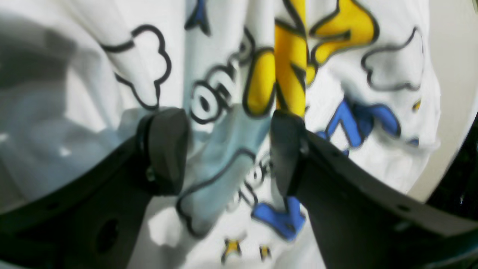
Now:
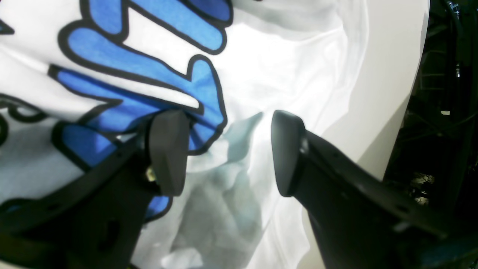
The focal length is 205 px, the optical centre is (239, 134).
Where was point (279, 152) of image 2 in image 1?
on the gripper
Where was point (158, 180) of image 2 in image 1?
on the gripper
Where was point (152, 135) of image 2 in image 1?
on the gripper
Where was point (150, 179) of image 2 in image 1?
on the gripper
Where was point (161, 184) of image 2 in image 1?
on the gripper
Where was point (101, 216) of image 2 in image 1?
on the gripper
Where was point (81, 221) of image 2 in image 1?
on the gripper
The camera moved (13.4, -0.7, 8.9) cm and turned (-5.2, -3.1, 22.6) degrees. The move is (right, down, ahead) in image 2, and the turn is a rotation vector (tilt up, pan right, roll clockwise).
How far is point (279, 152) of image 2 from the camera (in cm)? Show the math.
Match in image 1: it moves with the camera, so can't triangulate
Estimated depth ≈ 9.8 cm
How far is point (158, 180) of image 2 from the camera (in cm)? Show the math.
Match in image 1: it moves with the camera, so can't triangulate
Estimated depth ≈ 8.2 cm
